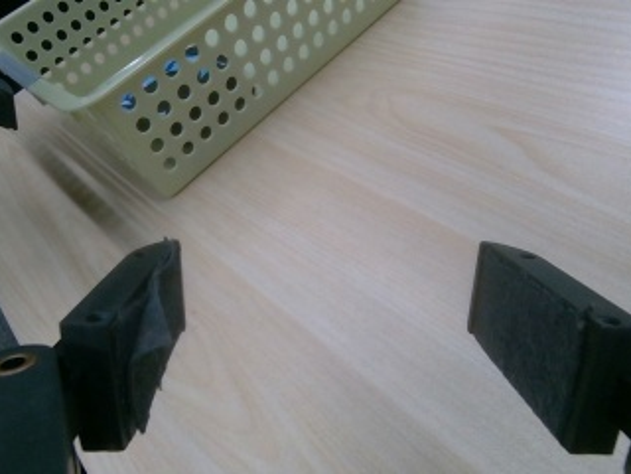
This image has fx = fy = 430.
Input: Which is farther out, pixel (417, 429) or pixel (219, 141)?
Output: pixel (219, 141)
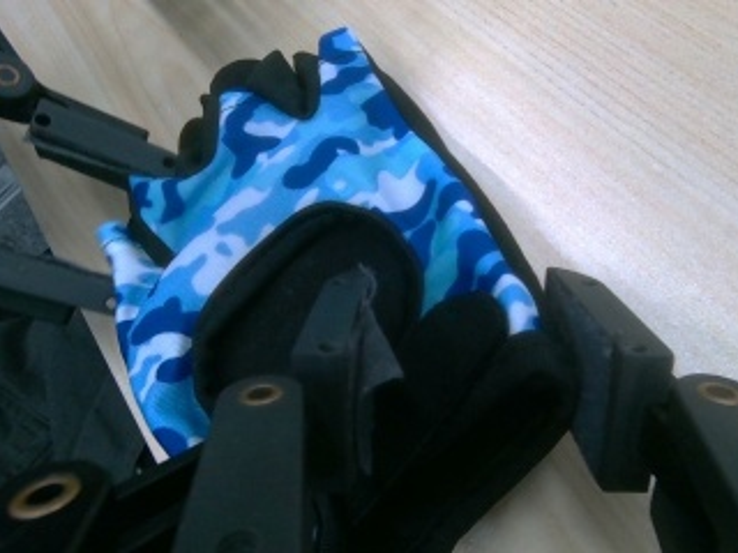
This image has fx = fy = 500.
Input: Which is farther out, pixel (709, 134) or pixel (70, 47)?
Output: pixel (70, 47)
